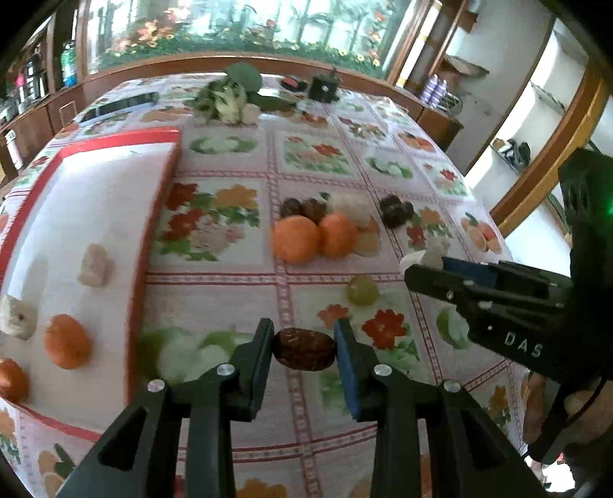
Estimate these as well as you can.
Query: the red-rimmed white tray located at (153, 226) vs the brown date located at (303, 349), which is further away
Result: the red-rimmed white tray
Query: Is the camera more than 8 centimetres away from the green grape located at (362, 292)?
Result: yes
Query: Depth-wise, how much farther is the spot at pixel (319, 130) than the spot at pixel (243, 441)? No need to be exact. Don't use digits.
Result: twenty-two centimetres
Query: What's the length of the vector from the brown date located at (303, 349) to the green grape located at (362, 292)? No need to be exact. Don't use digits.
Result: eight centimetres
